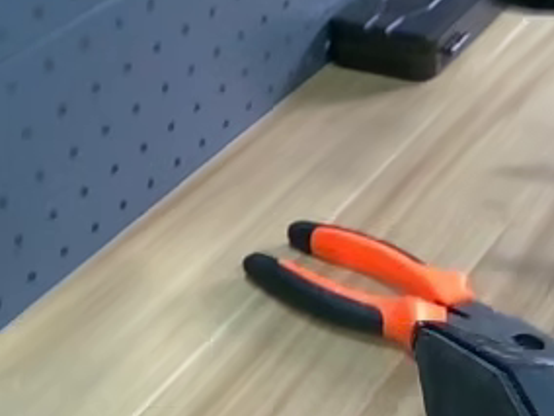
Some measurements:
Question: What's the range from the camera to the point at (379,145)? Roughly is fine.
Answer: approximately 0.48 meters

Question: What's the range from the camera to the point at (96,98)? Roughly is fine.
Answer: approximately 0.38 meters

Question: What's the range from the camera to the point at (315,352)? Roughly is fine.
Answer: approximately 0.35 meters

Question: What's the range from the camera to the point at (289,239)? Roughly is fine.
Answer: approximately 0.41 meters

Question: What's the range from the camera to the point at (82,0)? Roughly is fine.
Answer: approximately 0.36 meters

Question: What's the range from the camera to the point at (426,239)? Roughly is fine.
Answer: approximately 0.41 meters

